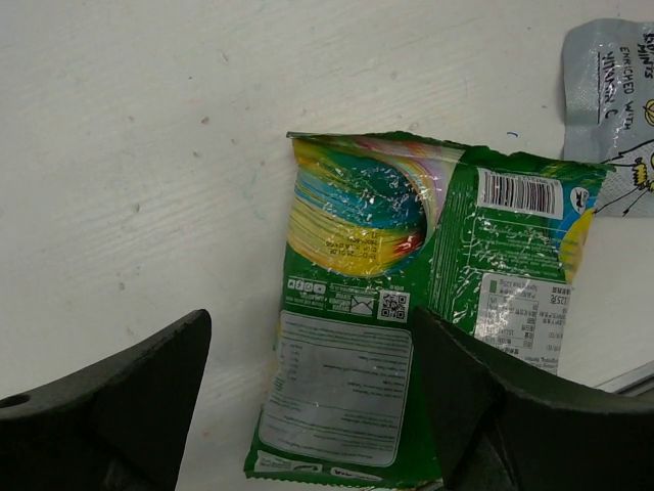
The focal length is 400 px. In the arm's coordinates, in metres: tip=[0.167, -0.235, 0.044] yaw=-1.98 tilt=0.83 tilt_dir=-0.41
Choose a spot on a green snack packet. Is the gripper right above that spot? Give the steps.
Green snack packet: at (342, 338)
Where the gripper would land: (312, 310)
Offset right in the image ≈ 0.012 m
Offset up in the image ≈ -0.010 m
Image right, in the arm's axes = (cos(yaw), sin(yaw)) = (cos(-1.98), sin(-1.98)) = (-0.398, -0.917)
Image up, in the arm's axes = (-sin(yaw), cos(yaw)) = (0.917, -0.398)
Move = offset right × image right + offset up × image up = 0.012 × (-0.398, -0.917) + (-0.010) × (0.917, -0.398) = (-0.014, -0.007) m
Target = tip + move = (0.167, -0.235) + (-0.014, -0.007) = (0.153, -0.242) m
Length of the move = √((-0.014)² + (-0.007)²) = 0.016 m
Lined up (within 0.02 m)? 0.016 < 0.02, so yes
